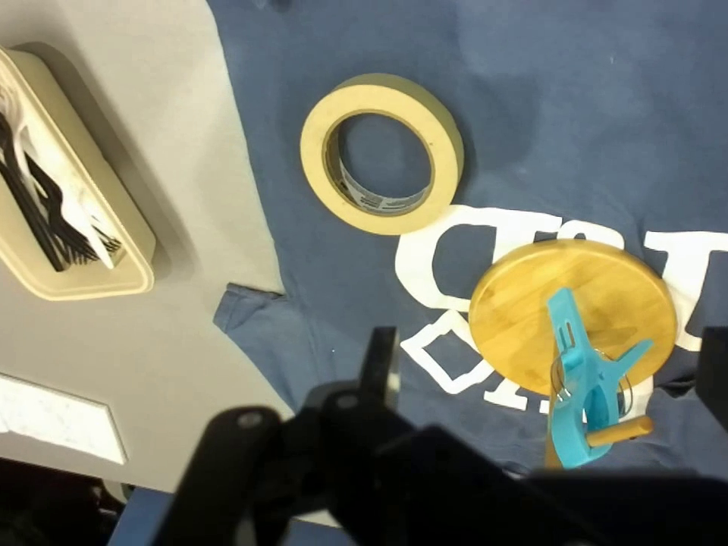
Question: Say the depth of the tape roll. Report lengths in inches. Round it.
Answer: 14 inches

Question: Is the width of the tape roll above 7 inches?
Answer: Nope

